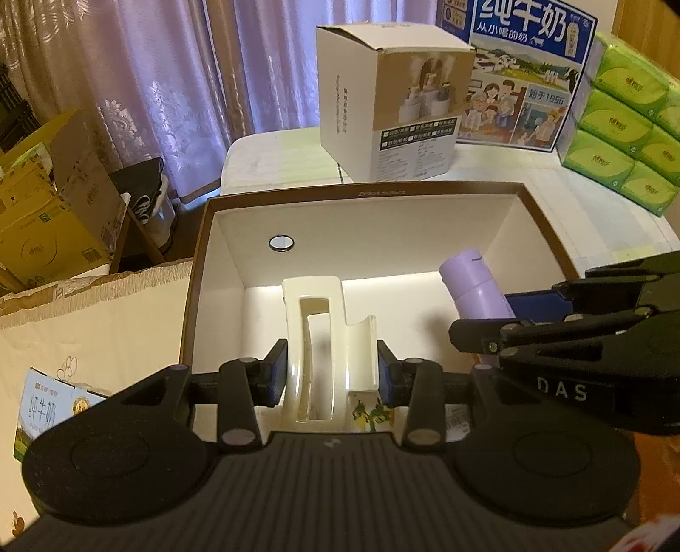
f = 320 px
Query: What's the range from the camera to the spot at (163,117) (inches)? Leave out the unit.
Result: 44.5
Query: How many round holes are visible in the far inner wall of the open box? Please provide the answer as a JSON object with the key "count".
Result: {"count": 1}
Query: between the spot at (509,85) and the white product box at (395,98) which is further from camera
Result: spot at (509,85)
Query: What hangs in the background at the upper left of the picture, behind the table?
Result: A curtain
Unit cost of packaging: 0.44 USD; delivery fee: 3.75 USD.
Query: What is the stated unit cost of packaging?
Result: 0.44 USD
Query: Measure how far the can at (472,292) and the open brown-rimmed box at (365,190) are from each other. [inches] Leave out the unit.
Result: 4.0
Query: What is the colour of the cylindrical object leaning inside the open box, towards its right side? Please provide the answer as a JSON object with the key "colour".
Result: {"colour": "purple"}
